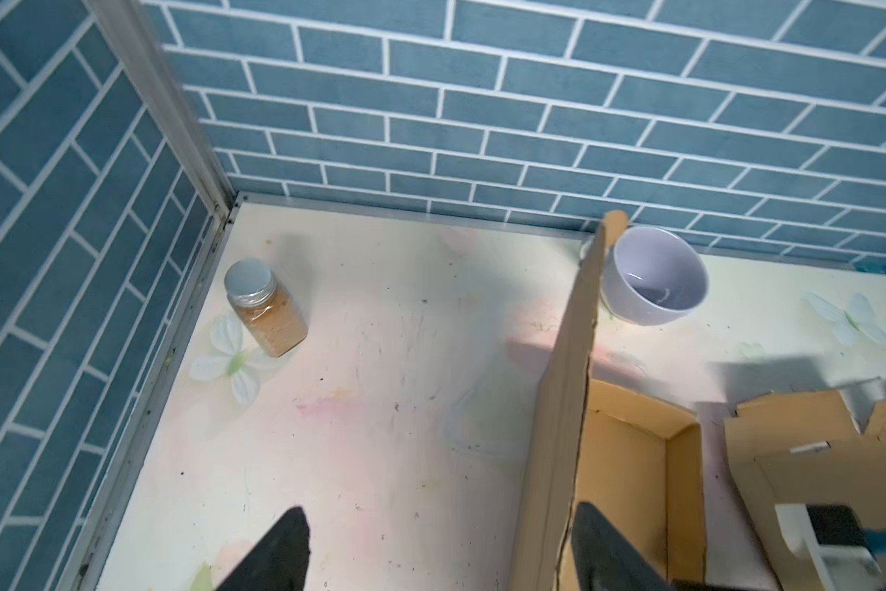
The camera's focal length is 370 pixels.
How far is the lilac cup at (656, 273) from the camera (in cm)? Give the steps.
Physical span: about 12.6 cm
Endpoints: (645, 325), (666, 231)
Span in pixels = sqrt((666 - 645)^2 + (325 - 231)^2) = 96 px
Distance = focal length * physical span / span in pixels = 370 * 12.6 / 96 = 48.6 cm
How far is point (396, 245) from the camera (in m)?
0.526
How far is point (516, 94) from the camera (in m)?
0.420
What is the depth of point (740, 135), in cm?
44.3
